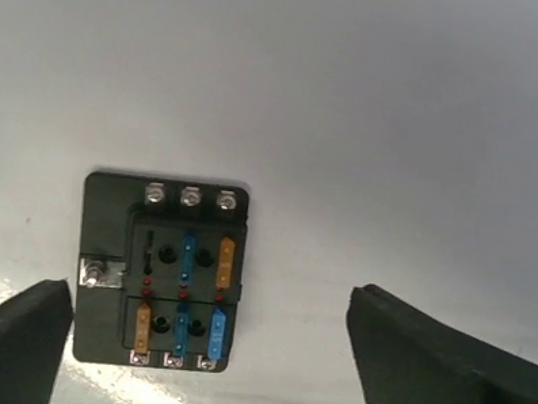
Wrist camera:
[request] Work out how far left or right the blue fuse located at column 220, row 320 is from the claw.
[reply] Estimate: 0.006 m right.
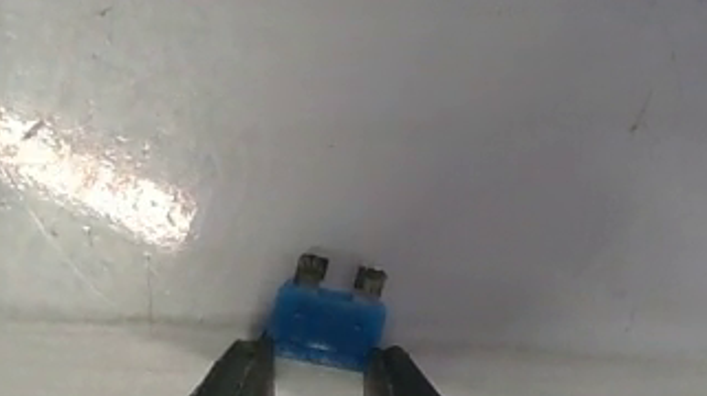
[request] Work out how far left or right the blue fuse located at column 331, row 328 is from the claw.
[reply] Estimate: 0.005 m right.
